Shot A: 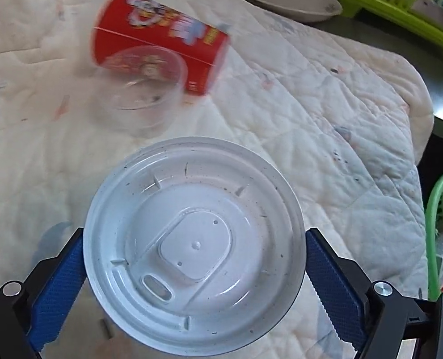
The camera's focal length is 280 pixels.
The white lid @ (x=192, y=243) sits 0.12 m from the camera.
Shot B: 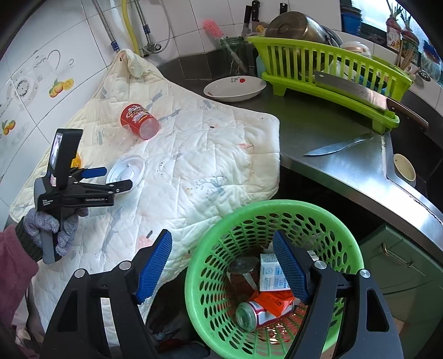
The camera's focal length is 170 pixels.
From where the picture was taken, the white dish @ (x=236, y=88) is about 0.47 m away.
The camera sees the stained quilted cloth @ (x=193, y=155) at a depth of 0.31 m.
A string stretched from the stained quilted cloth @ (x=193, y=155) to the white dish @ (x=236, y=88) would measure 0.32 m.
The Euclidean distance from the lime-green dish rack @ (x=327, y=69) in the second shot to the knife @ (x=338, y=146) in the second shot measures 0.19 m.
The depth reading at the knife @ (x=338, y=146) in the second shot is 0.27 m.
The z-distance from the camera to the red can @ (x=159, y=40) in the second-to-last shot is 0.19 m.
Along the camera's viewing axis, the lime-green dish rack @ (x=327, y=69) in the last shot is 0.26 m out.
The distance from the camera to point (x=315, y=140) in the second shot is 0.29 m.
